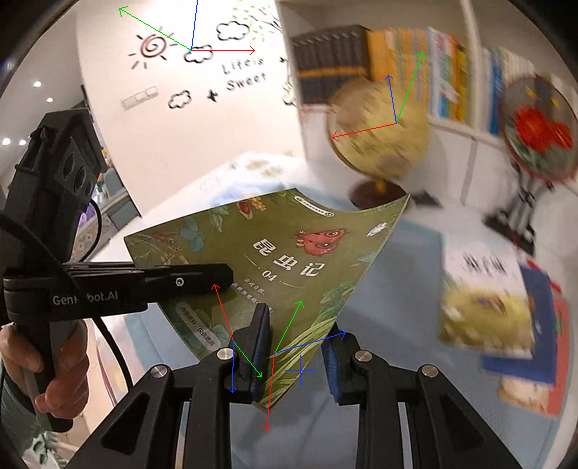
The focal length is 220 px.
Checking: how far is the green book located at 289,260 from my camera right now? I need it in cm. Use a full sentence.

The photo places the green book located at 289,260 at a depth of 16.0 centimetres.

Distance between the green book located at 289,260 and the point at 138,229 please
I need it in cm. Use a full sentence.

Between the green book located at 289,260 and the point at 138,229, the distance is 66.1 centimetres.

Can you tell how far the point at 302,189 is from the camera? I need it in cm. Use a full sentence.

From the look of it, the point at 302,189 is 53.9 centimetres from the camera.

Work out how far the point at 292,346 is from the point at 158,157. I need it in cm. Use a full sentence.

The distance separating the point at 292,346 and the point at 158,157 is roughly 162.6 centimetres.

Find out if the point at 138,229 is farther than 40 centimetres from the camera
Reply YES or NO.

YES

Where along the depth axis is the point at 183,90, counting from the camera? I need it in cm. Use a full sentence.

The range from the camera to the point at 183,90 is 110.2 centimetres.

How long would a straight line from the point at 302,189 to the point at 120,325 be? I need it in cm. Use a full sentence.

Measured in 3D, the distance from the point at 302,189 to the point at 120,325 is 51.5 centimetres.

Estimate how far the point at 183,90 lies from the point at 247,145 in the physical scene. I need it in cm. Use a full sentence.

Measured point to point, the point at 247,145 and the point at 183,90 are 75.4 centimetres apart.

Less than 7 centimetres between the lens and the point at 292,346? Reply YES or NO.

NO

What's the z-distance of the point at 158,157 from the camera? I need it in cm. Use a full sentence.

The estimated depth of the point at 158,157 from the camera is 123.0 centimetres.

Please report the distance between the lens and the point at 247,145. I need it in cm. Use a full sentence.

The point at 247,145 lies at roughly 172.4 centimetres from the camera.

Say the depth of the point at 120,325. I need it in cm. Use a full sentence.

In this image, the depth of the point at 120,325 is roughly 32.2 centimetres.

